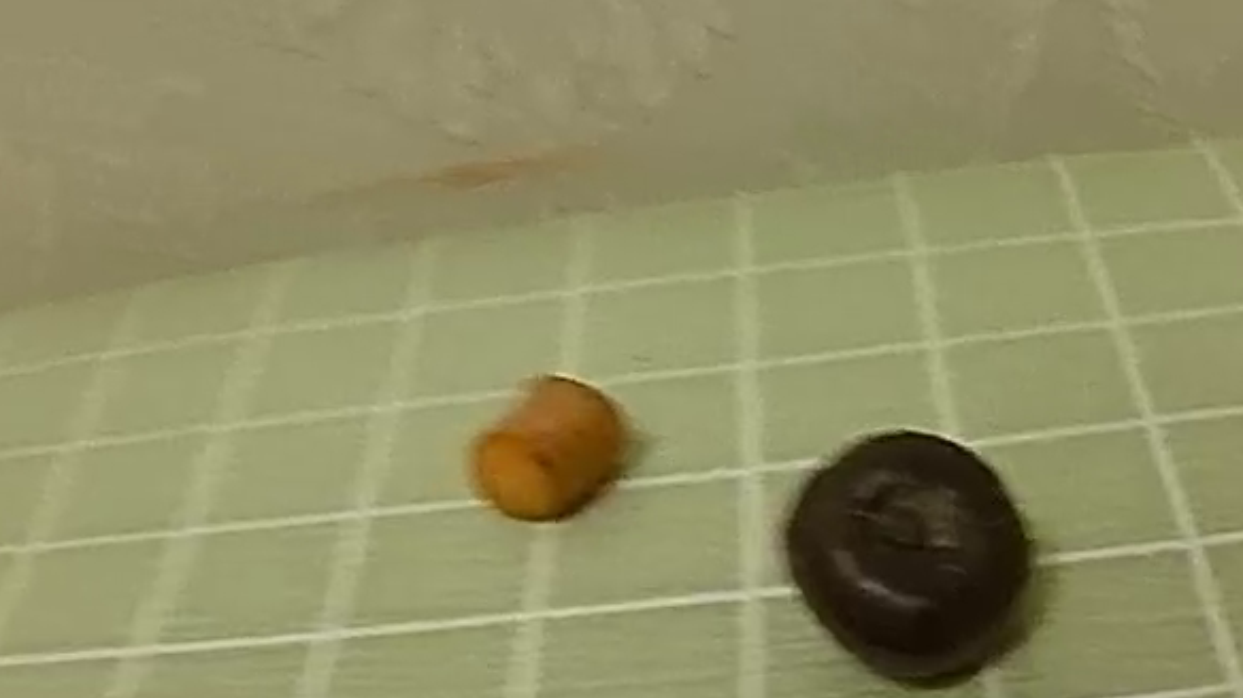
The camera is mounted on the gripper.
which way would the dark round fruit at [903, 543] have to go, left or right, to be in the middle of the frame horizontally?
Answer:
left
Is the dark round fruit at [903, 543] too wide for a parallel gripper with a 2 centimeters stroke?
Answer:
yes
